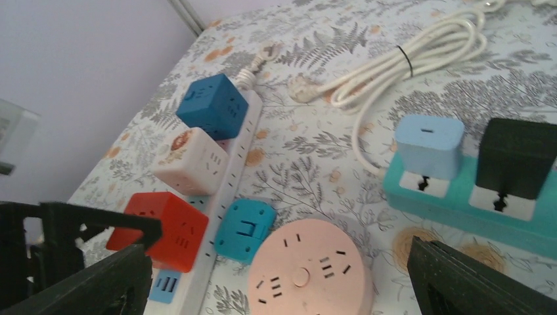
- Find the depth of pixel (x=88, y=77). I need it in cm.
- 59.2 centimetres
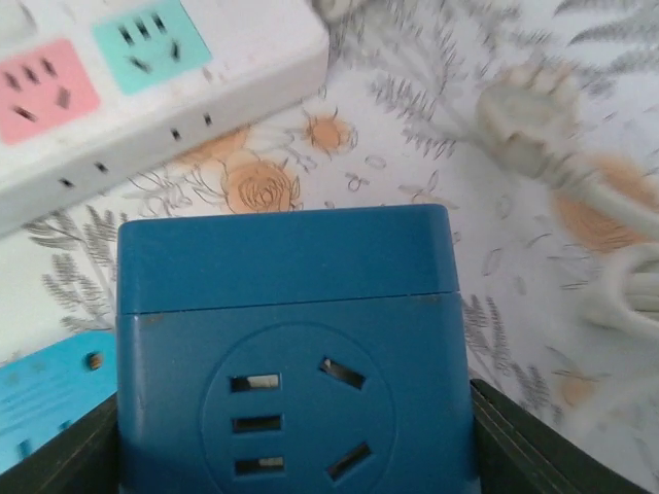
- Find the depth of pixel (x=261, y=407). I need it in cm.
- 6.9 centimetres
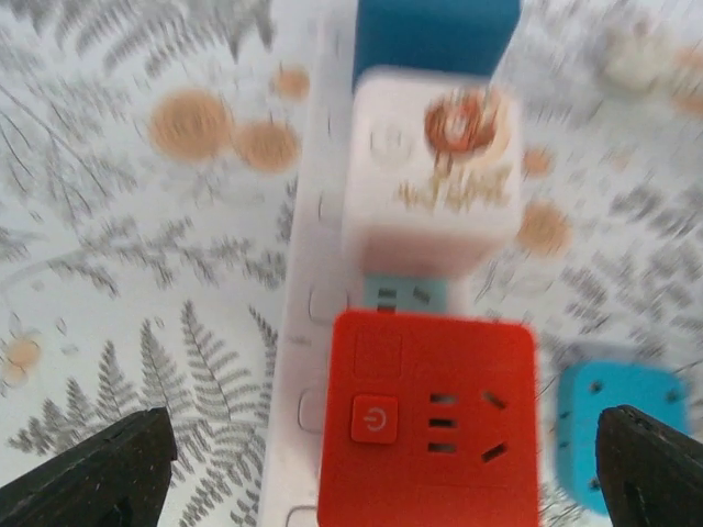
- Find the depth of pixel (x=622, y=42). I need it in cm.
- 24.2 centimetres
